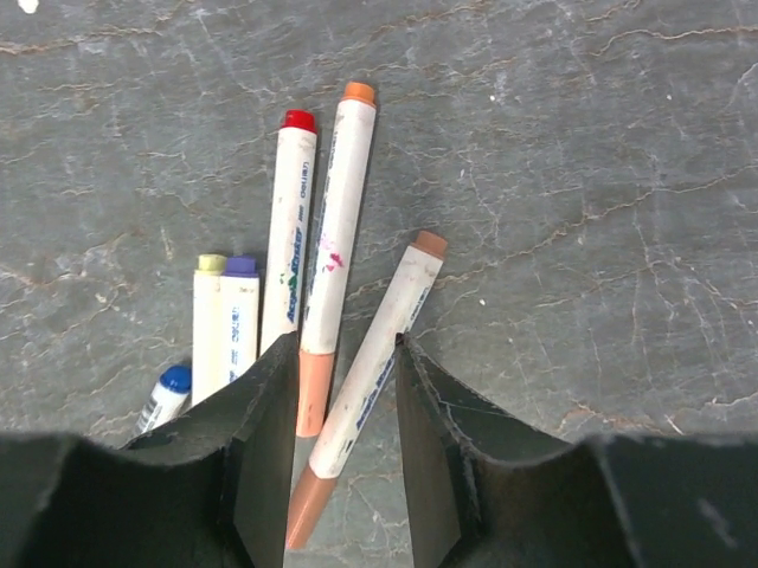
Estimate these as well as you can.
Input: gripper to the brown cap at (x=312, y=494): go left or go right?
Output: left
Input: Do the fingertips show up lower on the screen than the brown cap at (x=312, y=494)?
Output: nope
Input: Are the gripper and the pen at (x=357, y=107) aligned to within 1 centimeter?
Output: nope
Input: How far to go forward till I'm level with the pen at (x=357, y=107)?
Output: 7.3 centimeters
